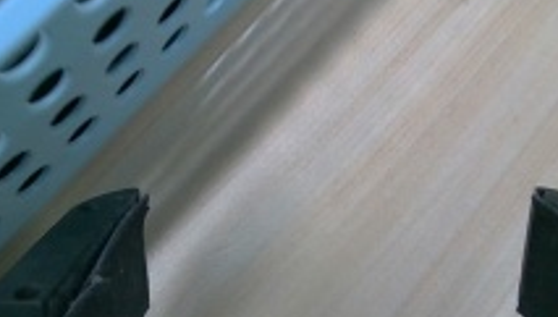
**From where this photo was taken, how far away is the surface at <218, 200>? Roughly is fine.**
15 cm

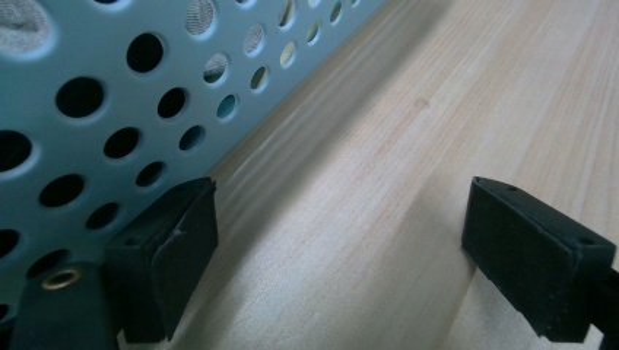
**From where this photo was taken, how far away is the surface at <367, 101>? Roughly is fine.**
13 cm

